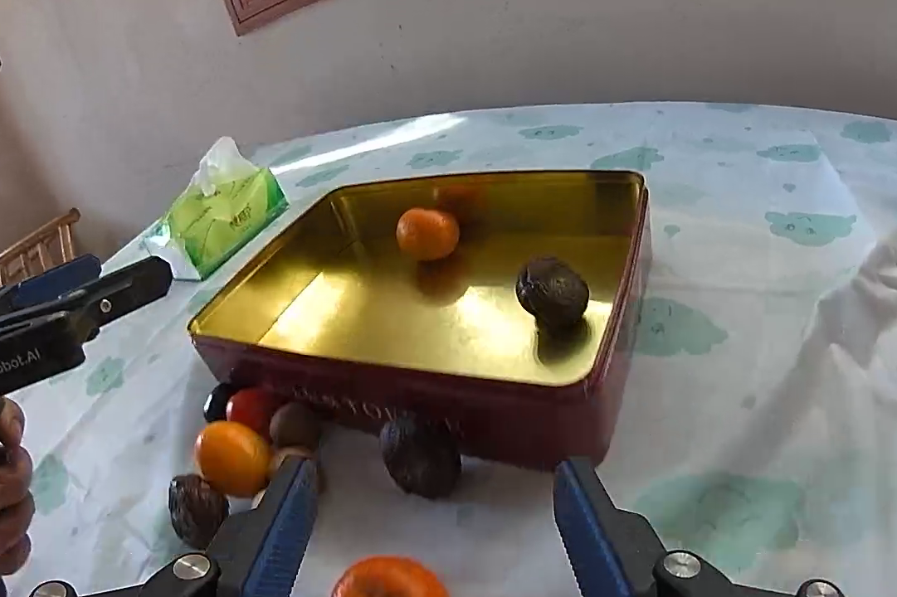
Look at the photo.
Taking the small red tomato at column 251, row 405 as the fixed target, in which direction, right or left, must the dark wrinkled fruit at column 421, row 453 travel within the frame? left
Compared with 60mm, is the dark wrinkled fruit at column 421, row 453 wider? No
